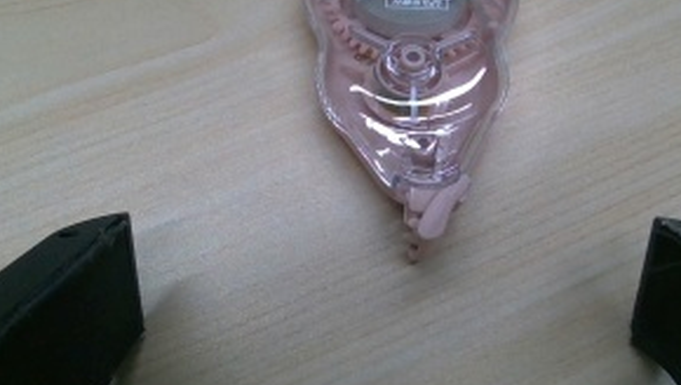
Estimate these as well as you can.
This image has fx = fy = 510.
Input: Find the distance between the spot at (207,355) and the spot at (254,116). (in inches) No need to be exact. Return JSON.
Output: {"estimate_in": 2}
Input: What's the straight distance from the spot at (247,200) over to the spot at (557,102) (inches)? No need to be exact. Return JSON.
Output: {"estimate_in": 3}
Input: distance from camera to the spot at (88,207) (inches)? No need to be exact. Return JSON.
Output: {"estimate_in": 4}
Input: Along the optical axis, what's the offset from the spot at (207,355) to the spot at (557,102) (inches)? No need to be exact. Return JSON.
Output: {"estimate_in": 1}
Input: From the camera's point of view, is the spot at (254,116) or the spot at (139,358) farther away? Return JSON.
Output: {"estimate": "spot at (254,116)"}
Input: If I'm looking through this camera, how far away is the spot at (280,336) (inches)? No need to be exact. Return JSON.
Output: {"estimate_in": 4}
